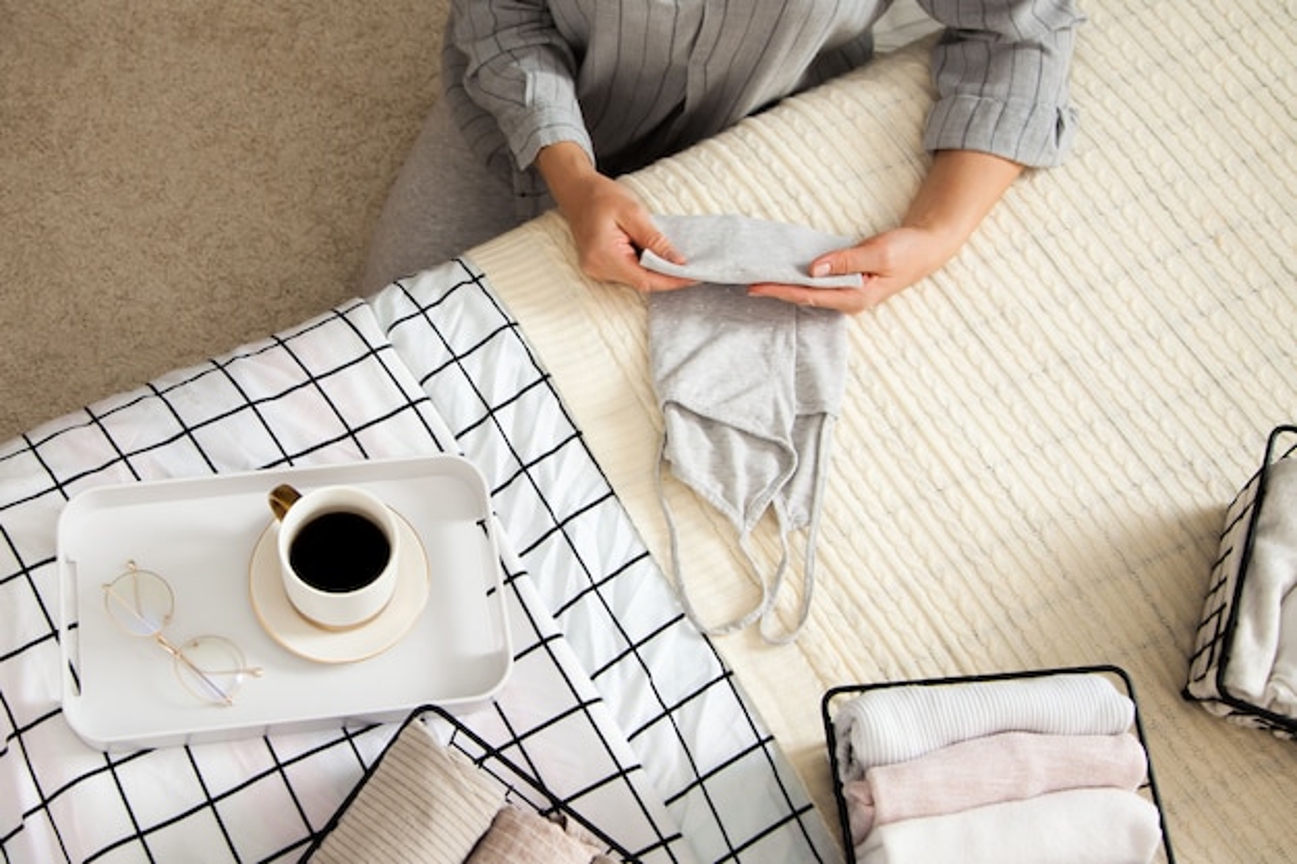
Tip to tip, the white rectangular tray measures about 36 cm.
Measured end to end, the eyeglasses is approximately 13 cm.
To fit around the saucer, the fingers should spread 14 cm.
For the gray folded garment at [746, 390], the width is 16 cm.
Judging from the image, the white folded towel at [972, 715] is about 24 cm long.
